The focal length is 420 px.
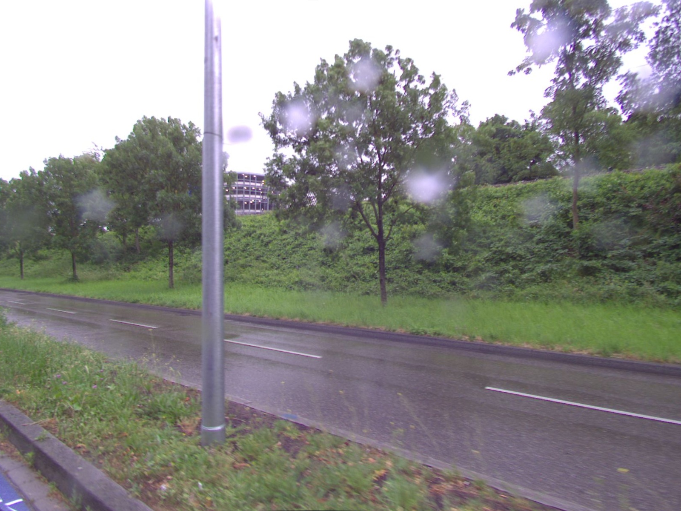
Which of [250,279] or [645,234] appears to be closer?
[645,234]

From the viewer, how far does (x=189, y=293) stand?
20.9 meters

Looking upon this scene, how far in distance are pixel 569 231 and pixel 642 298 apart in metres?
5.97

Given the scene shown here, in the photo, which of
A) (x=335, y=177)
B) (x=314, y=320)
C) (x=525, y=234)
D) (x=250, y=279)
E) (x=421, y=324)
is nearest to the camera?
(x=421, y=324)

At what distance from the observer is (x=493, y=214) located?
22462 millimetres

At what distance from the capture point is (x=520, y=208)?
21064 millimetres

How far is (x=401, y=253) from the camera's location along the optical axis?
22.1 m

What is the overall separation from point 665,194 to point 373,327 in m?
14.9

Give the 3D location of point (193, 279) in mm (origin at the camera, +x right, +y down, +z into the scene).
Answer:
(-9898, 1542, 27997)

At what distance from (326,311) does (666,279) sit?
34.9 feet

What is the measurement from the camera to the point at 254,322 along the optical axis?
44.1 ft

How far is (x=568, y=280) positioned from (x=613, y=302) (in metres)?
2.47

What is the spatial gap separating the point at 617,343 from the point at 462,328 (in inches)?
115

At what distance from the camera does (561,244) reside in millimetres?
18062

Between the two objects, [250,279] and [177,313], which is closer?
[177,313]

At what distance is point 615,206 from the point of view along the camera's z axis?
1854 centimetres

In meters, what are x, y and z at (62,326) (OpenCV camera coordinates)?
(-7.85, 1.95, 11.54)

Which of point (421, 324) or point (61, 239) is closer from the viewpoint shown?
point (421, 324)

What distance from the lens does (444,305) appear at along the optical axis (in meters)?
13.4

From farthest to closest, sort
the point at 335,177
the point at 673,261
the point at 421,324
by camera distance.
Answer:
the point at 673,261 → the point at 335,177 → the point at 421,324

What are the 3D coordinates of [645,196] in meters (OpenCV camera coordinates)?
(12.98, -2.46, 18.97)

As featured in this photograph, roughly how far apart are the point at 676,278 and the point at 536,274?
3.96 m

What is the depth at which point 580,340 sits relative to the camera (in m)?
8.74
